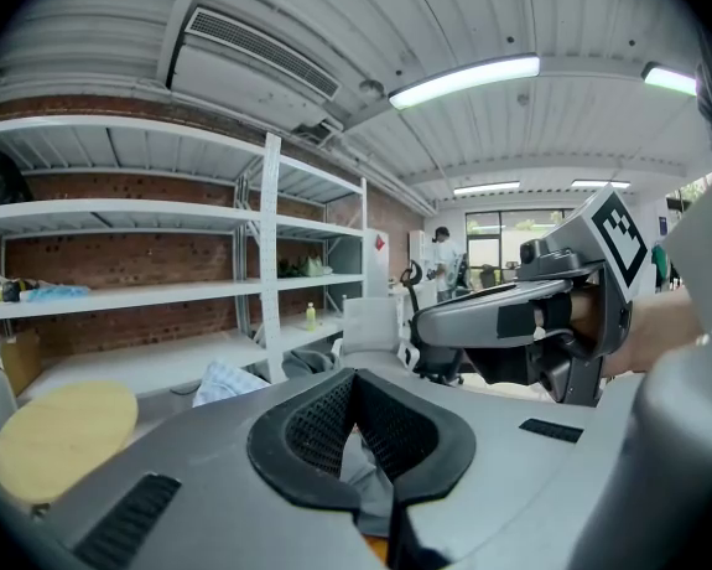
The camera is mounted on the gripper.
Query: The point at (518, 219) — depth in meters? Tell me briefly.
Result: Estimated at 3.77m.
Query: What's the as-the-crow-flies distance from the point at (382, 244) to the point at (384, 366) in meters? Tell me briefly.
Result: 1.35m
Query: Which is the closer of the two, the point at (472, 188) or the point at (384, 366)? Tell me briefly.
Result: The point at (384, 366), it seems.
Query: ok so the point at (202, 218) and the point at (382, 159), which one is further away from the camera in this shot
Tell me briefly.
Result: The point at (382, 159) sits farther back.
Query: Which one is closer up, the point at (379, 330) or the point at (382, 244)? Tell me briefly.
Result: Should be the point at (379, 330).
